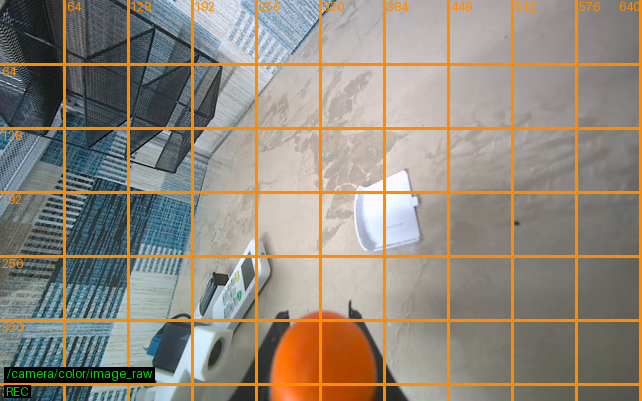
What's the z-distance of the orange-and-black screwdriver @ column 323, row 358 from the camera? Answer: 2.2 inches
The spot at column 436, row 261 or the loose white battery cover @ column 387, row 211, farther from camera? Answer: the loose white battery cover @ column 387, row 211
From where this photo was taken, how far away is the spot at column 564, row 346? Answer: 3.5 inches
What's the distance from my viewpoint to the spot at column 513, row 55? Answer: 5.1 inches
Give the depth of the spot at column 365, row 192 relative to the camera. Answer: 7.1 inches
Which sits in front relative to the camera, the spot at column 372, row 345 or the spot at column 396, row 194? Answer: the spot at column 372, row 345
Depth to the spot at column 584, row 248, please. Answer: 3.6 inches
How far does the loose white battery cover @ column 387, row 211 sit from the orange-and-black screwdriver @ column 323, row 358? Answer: 4.7 inches
